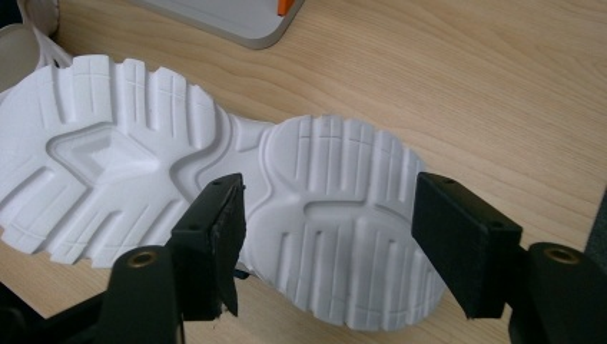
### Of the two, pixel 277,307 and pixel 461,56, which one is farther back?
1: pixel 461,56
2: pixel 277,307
1

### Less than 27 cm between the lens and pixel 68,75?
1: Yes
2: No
1

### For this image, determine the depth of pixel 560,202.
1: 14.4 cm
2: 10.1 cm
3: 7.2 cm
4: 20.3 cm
4

